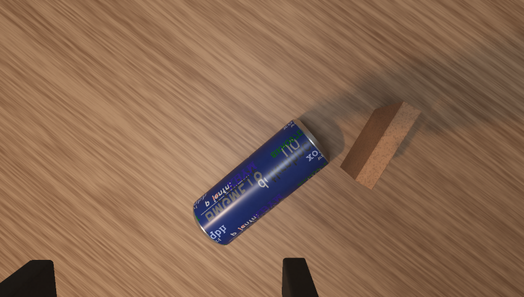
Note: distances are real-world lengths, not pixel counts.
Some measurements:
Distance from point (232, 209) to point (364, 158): 0.12 meters
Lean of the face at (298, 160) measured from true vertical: 80°
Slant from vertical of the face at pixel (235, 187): 61°
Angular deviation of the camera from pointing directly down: 8°
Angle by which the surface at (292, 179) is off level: 34°
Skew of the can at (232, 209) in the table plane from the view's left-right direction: 40°
